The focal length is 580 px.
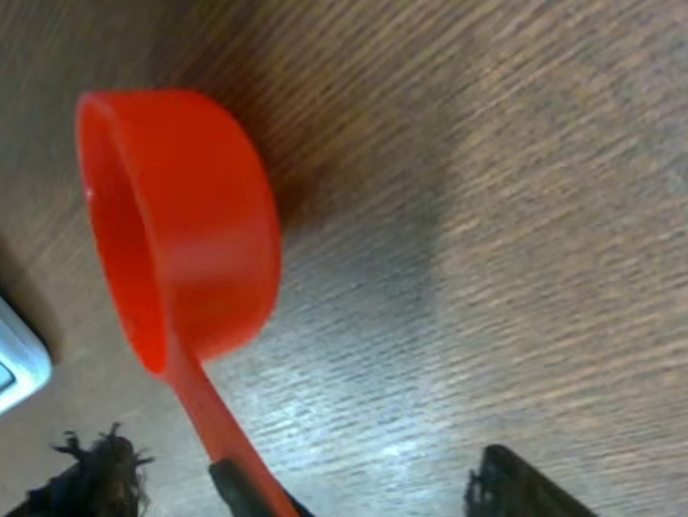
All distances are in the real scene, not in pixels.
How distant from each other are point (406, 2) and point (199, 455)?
0.532 feet

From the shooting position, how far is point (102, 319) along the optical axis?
0.618 feet

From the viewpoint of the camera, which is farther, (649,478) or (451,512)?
(451,512)

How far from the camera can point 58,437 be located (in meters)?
0.241

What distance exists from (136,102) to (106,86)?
42 millimetres

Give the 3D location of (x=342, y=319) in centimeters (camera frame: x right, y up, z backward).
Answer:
(-0.1, -1.5, -14.5)

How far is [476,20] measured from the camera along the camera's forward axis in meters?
0.102

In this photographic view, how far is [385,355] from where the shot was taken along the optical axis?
145 millimetres

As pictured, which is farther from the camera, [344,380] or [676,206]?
[344,380]

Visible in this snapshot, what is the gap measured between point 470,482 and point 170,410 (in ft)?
0.335

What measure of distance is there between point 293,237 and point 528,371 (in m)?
0.061

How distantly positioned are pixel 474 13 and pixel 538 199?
36 mm

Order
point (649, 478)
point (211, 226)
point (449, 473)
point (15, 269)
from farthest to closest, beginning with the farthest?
1. point (15, 269)
2. point (449, 473)
3. point (649, 478)
4. point (211, 226)

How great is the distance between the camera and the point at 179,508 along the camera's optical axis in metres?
0.224

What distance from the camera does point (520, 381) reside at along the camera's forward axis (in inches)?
5.18

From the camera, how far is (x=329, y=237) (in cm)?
13.5

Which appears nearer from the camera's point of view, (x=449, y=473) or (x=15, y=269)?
(x=449, y=473)

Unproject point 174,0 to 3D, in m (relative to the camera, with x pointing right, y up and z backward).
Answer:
(-0.037, 0.056, -0.124)

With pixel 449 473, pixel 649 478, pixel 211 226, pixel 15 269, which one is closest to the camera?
pixel 211 226

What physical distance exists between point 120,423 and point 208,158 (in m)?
0.148

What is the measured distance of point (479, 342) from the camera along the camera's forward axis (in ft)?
0.431

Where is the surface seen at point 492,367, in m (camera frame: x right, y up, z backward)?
(0.033, -0.025, -0.133)

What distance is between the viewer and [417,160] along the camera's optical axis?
11.8 cm
